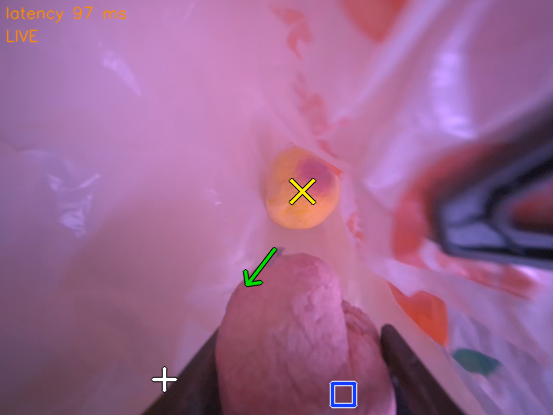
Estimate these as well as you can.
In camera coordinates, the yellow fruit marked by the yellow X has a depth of 198 mm.
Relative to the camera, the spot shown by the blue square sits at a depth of 67 mm.
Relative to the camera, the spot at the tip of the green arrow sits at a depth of 87 mm.
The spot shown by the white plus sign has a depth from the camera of 203 mm.
